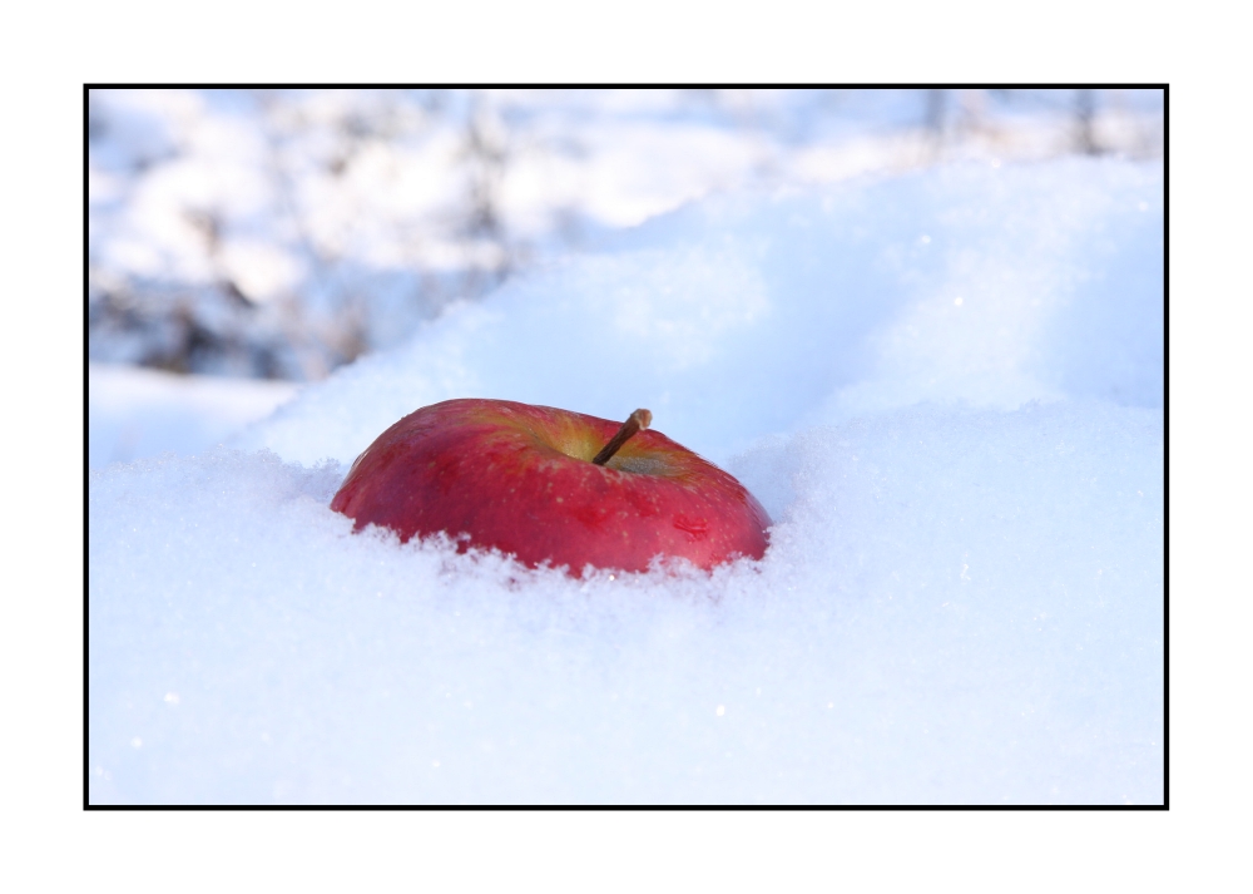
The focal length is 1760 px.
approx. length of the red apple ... 0.074 metres
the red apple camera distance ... 0.307 metres
